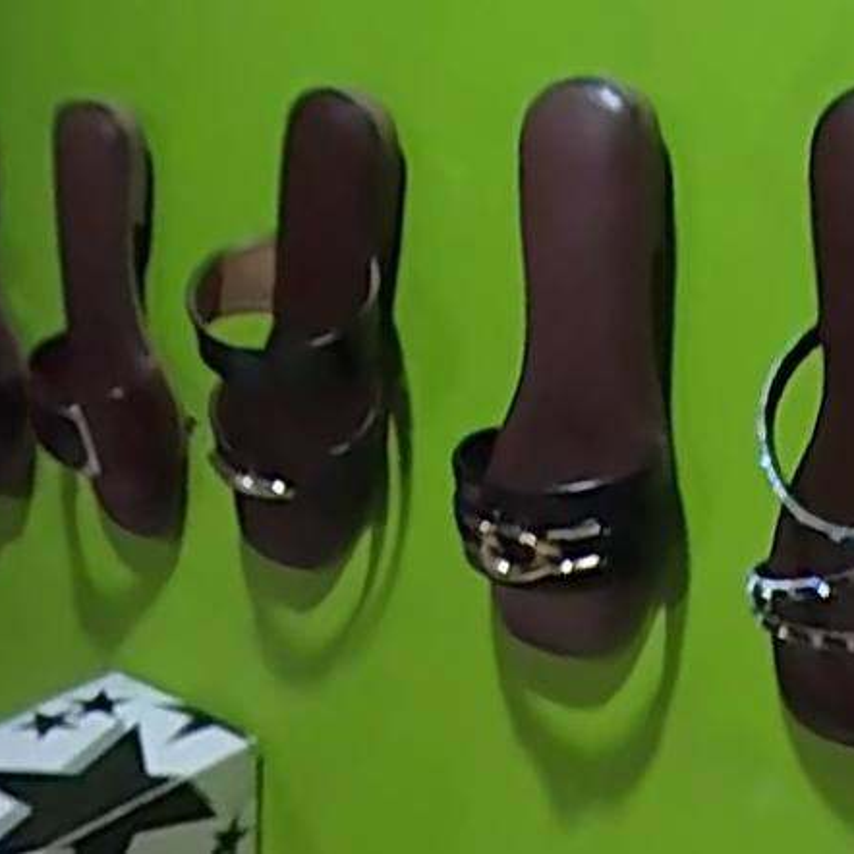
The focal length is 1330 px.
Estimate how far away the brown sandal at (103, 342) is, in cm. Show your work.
Edge pixels: (69, 101), (134, 534)
True size ≈ 23.8 cm
Size in the image = √((134 - 69)² + (534 - 101)²) = 438 px
Depth = focal length × true size / size in the image = 1330 × 23.8 / 438 = 72.3 cm
